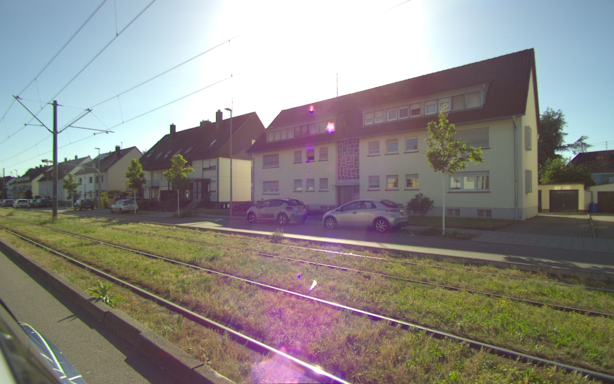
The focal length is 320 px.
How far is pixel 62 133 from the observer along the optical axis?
19610 millimetres

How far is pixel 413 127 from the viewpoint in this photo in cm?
2223

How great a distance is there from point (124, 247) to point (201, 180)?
3126 centimetres

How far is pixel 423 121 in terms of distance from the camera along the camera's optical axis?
22152 millimetres

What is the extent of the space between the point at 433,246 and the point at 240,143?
110 ft

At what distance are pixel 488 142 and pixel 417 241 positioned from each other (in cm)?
1217

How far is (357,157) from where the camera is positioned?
26.4 meters

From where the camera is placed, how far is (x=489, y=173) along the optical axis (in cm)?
1970

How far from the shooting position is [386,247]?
383 inches

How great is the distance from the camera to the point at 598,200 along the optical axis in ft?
99.2

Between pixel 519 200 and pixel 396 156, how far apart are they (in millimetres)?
8123

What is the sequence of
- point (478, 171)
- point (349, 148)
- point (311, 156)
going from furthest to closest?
point (311, 156) → point (349, 148) → point (478, 171)

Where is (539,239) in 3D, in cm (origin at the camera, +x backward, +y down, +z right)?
(-1144, 169, 849)

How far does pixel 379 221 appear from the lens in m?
13.8

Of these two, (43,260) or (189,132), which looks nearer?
(43,260)

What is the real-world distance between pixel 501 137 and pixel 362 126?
9.82 metres

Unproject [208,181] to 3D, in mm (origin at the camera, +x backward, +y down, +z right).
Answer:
(-38830, -1128, -11452)

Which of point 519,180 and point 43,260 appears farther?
point 519,180

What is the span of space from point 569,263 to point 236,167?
36052mm

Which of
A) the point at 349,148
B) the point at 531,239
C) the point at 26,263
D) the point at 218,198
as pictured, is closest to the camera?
the point at 26,263

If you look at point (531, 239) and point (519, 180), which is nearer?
point (531, 239)

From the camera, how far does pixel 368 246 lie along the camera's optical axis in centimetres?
1000

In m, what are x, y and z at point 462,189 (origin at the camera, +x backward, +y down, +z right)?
(-24.35, -0.13, 12.22)
